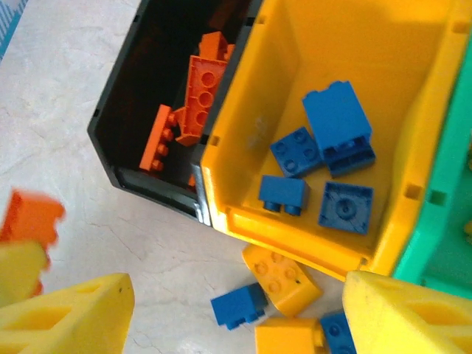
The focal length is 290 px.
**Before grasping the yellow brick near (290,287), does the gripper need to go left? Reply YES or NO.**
NO

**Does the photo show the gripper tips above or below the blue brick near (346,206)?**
The gripper tips appear below the blue brick near (346,206) in the photo.

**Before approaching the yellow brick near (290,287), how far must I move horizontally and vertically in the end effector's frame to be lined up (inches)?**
Move the gripper 1.6 in right and 3.5 in down.

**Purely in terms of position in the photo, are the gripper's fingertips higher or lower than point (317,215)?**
The gripper's fingertips are lower in the photo.

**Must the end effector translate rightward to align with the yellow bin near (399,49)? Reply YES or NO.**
YES

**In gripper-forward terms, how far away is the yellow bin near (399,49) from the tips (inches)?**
Roughly 5.9 in.

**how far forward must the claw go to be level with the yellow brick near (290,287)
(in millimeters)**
Around 82 mm forward.

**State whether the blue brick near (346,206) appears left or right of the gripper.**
The answer is right.

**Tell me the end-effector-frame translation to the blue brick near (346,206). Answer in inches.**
Measured from the fingertips in the gripper's own frame, the blue brick near (346,206) lies 3.0 in right, 1.2 in down and 3.9 in forward.

